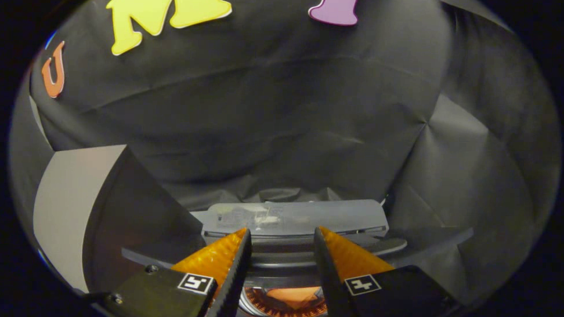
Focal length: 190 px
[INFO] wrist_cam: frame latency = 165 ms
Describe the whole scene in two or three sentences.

A two-fingered gripper with orange pieces and black-and-white square markers points toward a grey, bar-like object in front of dark, creased material. Colourful letter shapes in orange, yellow and purple are spread along the upper part of the view. A pale grey panel stands on the left.

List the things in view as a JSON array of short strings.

["gripper fingers with orange pieces", "black-and-white square markers", "grey bar-like object", "dark creased material", "pale grey panel", "orange letter", "yellow letter shapes", "purple letter shape"]

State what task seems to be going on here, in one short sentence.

The gripper seems to be held open near a grey metal or plastic object, though the exact task isn't clear.

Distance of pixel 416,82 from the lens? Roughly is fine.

387 mm

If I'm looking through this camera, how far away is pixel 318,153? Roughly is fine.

774 mm

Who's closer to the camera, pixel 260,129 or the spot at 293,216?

The spot at 293,216

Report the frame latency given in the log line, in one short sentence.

The logged frame latency is 165 ms.

